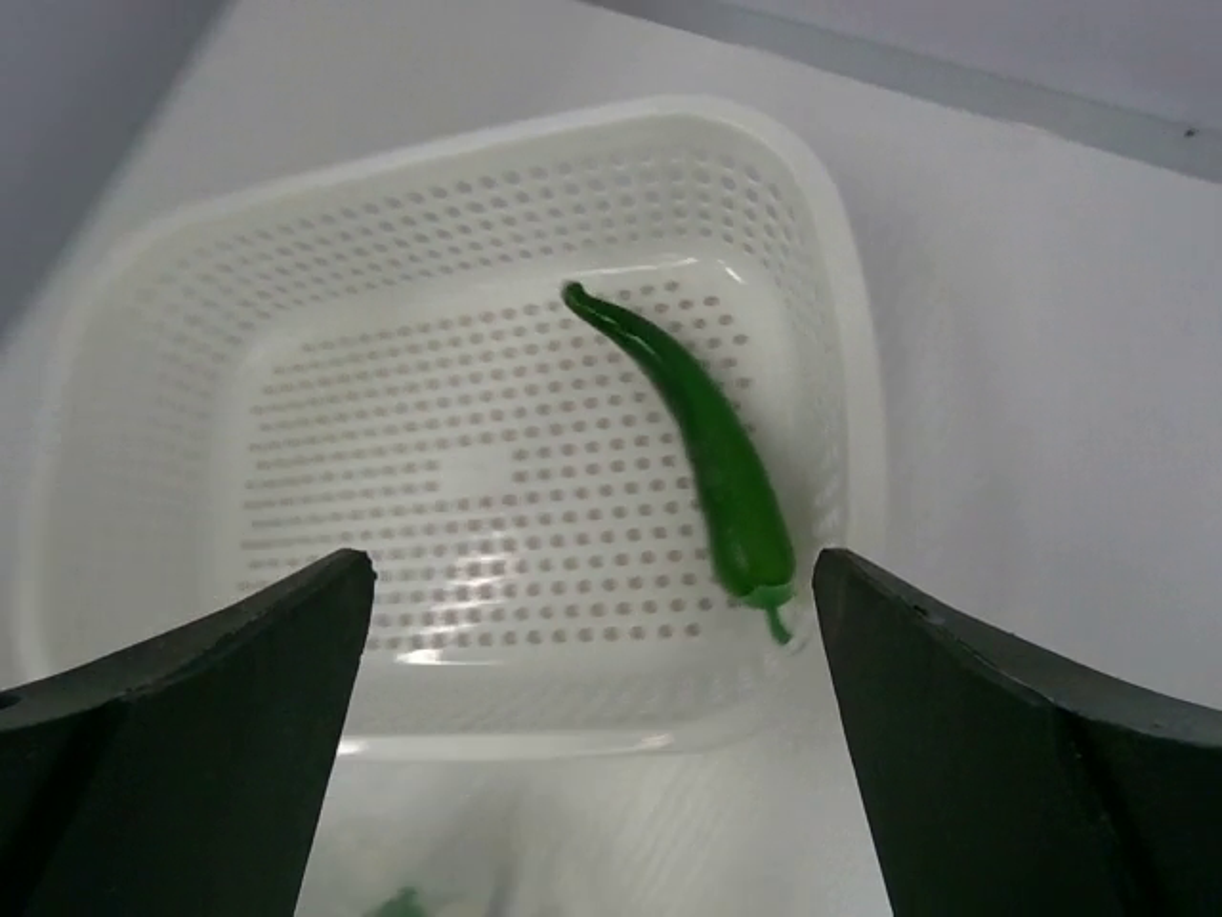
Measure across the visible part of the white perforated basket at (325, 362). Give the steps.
Actual size: about 23.8 cm
Edges: (427, 148), (463, 754)
Apparent size = sqrt((463 - 427)^2 + (754 - 148)^2) = 607 px
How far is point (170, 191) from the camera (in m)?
0.472
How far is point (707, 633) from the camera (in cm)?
31.3
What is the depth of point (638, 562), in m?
0.328
